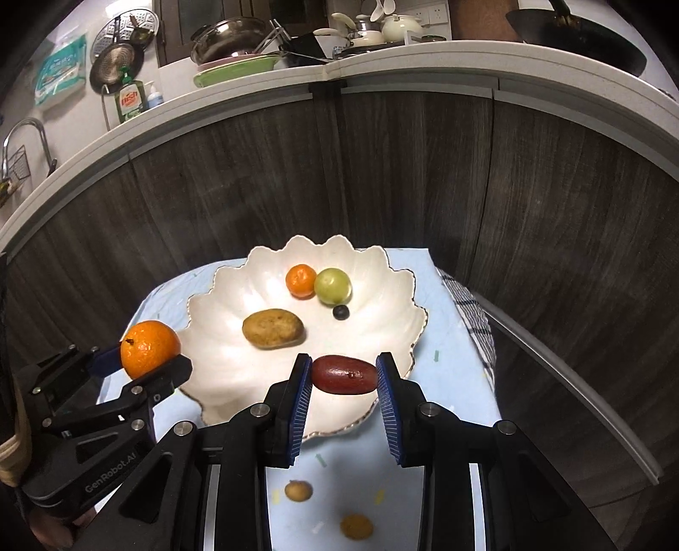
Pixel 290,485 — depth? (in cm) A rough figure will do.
18 cm
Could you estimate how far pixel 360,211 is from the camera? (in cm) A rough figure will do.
62 cm
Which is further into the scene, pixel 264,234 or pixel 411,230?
Pixel 264,234
